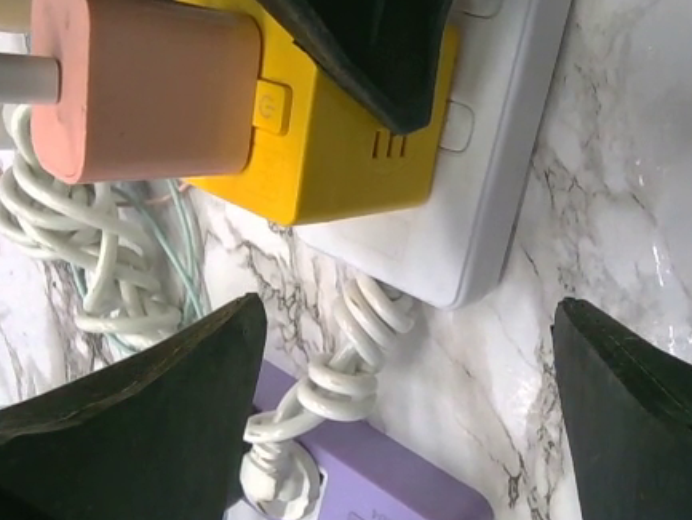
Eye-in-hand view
Operator: Which way should the wrist shift in the image, left or right, to go from hovering above the white power strip seen at [440, 250] to hovering above the yellow adapter cube seen at [326, 162]?
a: left b: right
Robot: a
Operator: With left and right reversed by mistake, which of the yellow adapter cube seen at [326, 162] or the white power strip seen at [440, 250] would be picked as 'the one on the left'?
a: the yellow adapter cube b: the white power strip
Robot: b
Operator: If you slide a sheet of paper down over the printed photo from its top edge, which of the yellow adapter cube seen at [326, 162] or the white power strip seen at [440, 250] gets hidden first?
a: the yellow adapter cube b: the white power strip
Robot: a
